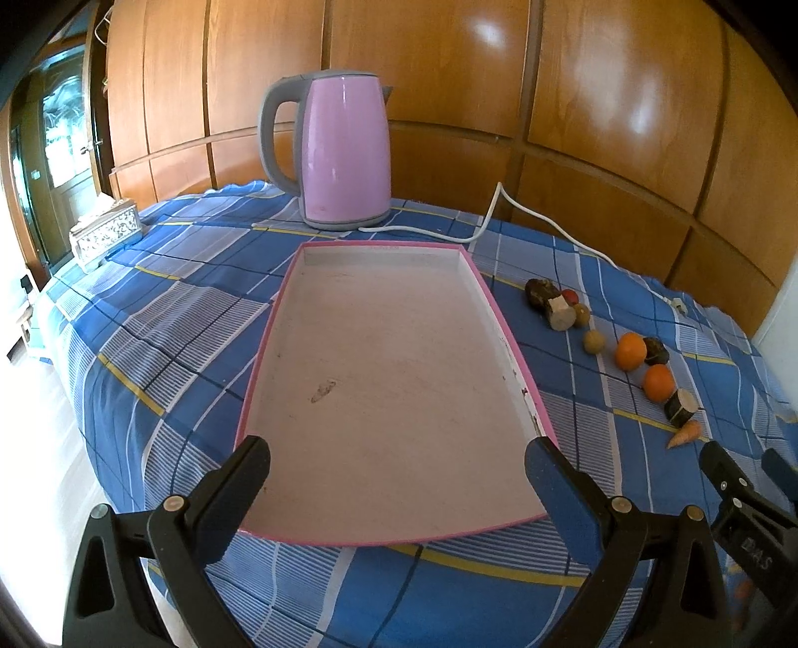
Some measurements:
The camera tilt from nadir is 50 degrees.
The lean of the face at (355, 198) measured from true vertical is 7 degrees.
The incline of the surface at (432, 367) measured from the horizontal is 1 degree.
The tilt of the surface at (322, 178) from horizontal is 87 degrees.
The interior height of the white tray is 24 millimeters.
